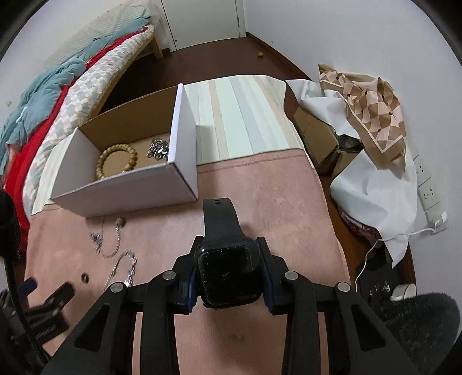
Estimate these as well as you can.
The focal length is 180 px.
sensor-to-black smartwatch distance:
3.3 in
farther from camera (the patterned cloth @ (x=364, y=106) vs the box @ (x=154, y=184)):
the patterned cloth
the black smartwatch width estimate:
1.3 in
